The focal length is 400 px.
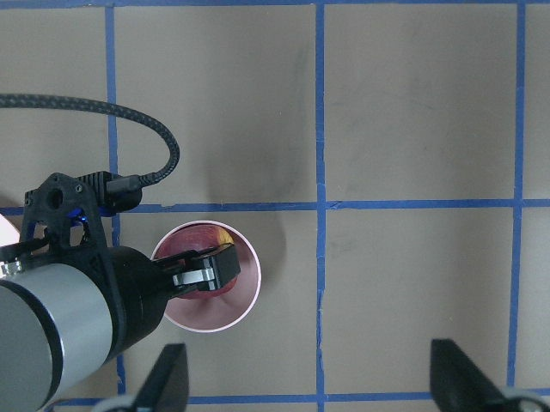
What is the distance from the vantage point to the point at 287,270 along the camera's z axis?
475mm

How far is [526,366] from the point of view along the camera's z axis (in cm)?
48.7

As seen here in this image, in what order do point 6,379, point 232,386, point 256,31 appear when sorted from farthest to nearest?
point 232,386
point 256,31
point 6,379

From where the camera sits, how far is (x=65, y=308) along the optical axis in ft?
0.68

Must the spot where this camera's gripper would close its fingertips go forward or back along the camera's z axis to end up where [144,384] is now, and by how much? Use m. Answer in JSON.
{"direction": "back", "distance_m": 0.044}

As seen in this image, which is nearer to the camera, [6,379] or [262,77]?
[6,379]

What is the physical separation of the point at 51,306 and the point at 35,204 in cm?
9.2

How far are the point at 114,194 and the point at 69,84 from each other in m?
0.26

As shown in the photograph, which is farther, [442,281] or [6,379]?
[442,281]

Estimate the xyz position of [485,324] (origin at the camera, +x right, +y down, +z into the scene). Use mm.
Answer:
(255, 142, 482)

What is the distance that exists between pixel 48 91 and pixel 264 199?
0.909 ft

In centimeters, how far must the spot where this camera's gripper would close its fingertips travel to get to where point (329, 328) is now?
33.6

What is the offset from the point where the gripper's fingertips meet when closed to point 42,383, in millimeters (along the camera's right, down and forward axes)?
(-124, 27, 29)

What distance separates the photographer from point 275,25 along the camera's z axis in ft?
1.49

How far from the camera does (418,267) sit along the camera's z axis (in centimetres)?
47.6

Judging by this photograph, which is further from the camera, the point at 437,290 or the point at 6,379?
the point at 437,290

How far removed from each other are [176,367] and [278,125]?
36.5 centimetres

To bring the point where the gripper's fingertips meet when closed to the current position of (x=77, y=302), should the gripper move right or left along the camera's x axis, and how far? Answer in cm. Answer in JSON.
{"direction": "left", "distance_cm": 12.0}

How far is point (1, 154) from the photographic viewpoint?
460mm

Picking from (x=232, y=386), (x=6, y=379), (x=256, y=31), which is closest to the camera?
(x=6, y=379)

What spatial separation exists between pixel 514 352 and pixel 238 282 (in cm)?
34.8

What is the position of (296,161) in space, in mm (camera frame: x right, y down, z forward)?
(24, -54, 466)

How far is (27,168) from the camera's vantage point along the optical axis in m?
0.46

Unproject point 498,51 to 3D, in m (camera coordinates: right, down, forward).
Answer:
(0.258, -0.180, 0.459)

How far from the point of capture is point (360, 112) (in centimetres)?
46.3

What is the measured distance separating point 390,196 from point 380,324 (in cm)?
15.5

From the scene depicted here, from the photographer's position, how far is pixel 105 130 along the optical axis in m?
0.46
